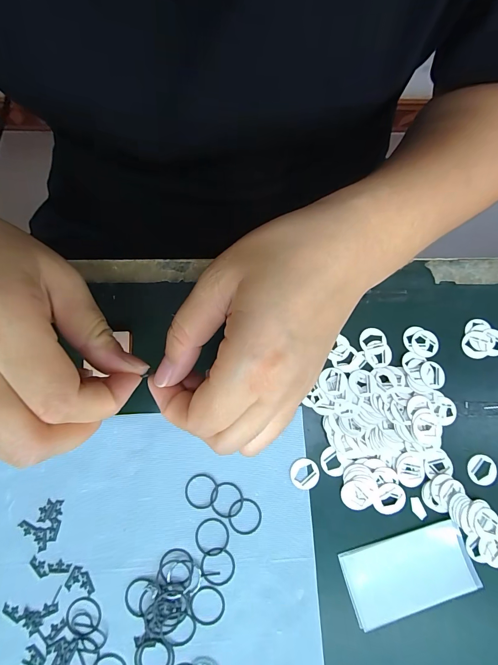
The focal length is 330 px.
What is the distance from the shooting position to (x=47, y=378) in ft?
0.40

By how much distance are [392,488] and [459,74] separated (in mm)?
255

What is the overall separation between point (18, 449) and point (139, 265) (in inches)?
5.57

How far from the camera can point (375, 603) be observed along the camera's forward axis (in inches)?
7.64

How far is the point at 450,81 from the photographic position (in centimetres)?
20.3

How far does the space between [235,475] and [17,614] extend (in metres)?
0.15

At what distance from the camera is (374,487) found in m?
0.20

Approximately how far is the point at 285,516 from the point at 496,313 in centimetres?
19.7

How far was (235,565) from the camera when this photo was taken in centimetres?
19.8

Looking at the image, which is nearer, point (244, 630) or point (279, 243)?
point (279, 243)

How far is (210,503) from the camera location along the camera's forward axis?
20.4cm

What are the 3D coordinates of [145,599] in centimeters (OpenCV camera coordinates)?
(-6.1, 15.9, 19.3)

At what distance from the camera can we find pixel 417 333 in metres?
0.22

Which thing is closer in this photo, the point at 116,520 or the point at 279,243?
the point at 279,243

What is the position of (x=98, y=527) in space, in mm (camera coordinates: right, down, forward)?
(-93, 120, 200)

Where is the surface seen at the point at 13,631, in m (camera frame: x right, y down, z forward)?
(-0.137, 0.175, 0.190)

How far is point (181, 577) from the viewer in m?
0.20

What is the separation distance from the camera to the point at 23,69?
0.19 m

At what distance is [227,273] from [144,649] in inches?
8.70

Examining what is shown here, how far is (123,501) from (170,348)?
11.4cm
